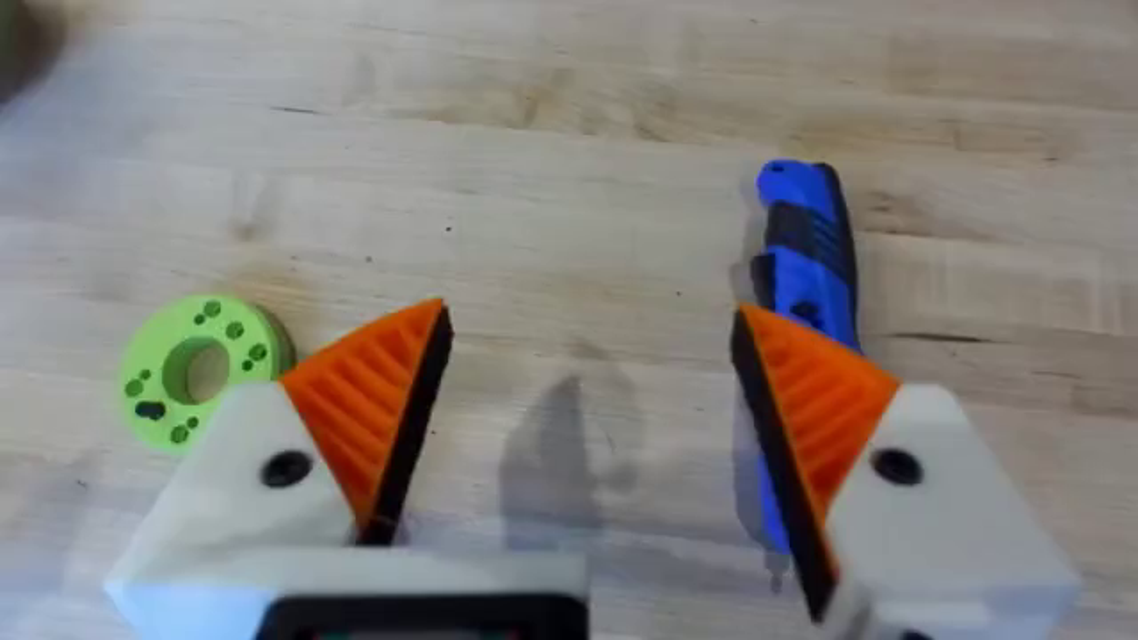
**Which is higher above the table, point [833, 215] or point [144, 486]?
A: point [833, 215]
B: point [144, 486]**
A

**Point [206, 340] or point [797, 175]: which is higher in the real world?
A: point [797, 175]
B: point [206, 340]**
A

